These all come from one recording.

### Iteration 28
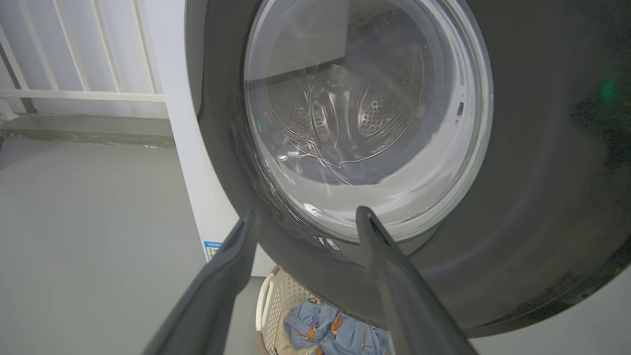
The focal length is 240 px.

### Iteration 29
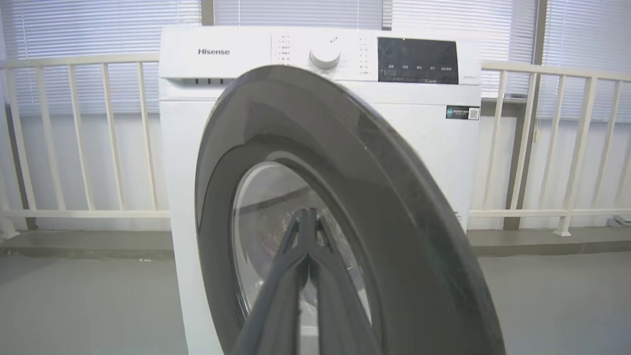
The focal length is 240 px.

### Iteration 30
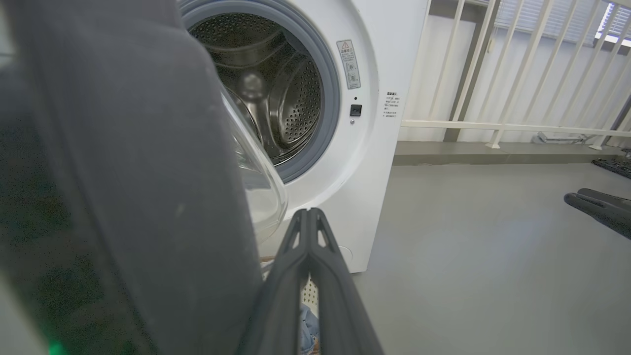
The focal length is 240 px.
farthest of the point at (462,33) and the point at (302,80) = point at (462,33)
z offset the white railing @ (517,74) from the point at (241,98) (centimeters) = 56.2
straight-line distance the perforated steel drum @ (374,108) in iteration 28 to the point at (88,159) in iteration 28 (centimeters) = 123.0
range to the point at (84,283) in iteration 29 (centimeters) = 95.8
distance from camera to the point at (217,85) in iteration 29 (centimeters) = 43.3
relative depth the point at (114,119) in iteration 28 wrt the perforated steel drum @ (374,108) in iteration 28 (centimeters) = 79.0
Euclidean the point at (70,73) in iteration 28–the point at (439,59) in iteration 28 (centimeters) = 151.3
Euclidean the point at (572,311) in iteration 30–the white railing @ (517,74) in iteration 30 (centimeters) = 118.1
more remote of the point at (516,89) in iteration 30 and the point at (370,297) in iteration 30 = point at (516,89) in iteration 30
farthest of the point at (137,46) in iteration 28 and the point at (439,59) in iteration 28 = point at (137,46) in iteration 28
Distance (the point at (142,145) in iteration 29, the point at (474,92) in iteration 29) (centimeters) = 134.4
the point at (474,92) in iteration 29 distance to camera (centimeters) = 45.8
